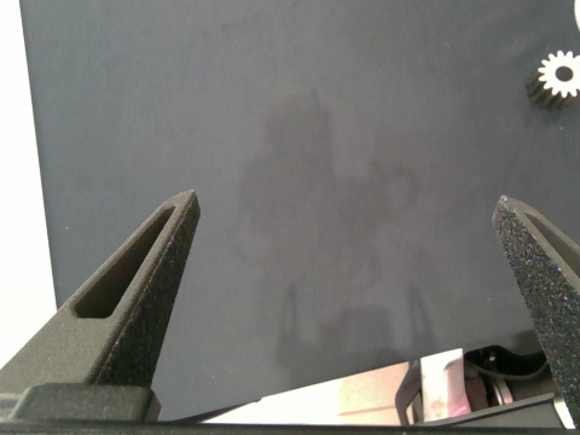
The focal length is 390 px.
> Give me the range from the camera to the spot at pixel (241,220). Answer in m. Tell me briefly.
Looks like 0.361 metres.
> At which pixel can you see the loose gear, and how far away, in m?
(562,74), 0.322 metres
> The spot at pixel (322,291) is it farther from camera than the spot at pixel (544,324)? True or false?
true
